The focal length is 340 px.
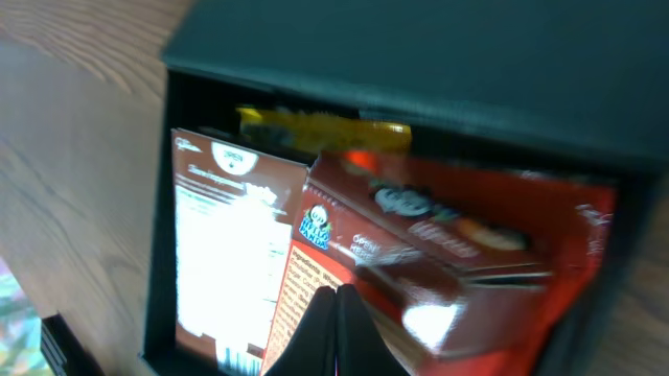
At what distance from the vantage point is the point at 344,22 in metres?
0.12

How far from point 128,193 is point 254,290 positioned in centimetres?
27.5

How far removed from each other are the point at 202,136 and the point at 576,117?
0.14 metres

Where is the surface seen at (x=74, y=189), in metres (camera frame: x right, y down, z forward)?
(-0.348, 0.004, 0.455)

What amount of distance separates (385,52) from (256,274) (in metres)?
0.12

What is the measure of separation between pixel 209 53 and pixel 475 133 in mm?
115

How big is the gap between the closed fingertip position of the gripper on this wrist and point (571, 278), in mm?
74

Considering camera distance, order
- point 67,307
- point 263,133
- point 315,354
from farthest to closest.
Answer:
point 67,307, point 263,133, point 315,354

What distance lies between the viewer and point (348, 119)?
0.568 ft

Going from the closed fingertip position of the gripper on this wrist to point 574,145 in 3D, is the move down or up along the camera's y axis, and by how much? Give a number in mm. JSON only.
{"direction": "up", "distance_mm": 44}

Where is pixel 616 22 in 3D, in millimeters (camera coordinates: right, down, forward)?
(70, -40, 83)

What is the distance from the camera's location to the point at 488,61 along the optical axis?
9.1 cm

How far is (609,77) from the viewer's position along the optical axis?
79 mm

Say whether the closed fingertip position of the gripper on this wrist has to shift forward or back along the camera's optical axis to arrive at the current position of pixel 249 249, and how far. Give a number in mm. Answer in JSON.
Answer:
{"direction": "forward", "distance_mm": 69}

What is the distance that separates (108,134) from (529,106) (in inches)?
16.96

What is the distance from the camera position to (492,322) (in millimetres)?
98

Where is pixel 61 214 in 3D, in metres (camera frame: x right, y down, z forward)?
(-0.398, 0.041, 0.495)

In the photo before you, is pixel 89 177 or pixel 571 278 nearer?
pixel 571 278

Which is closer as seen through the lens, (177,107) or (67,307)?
(177,107)

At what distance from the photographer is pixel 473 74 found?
91mm

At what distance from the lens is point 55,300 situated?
538 mm

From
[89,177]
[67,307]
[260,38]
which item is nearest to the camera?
[260,38]

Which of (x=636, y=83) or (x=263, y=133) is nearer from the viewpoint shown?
(x=636, y=83)

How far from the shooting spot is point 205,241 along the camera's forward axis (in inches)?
6.83

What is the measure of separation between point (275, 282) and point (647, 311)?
155 millimetres

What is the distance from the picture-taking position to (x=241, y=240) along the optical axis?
0.537 ft

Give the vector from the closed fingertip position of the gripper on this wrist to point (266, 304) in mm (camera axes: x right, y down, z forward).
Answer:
(-33, 24, 75)
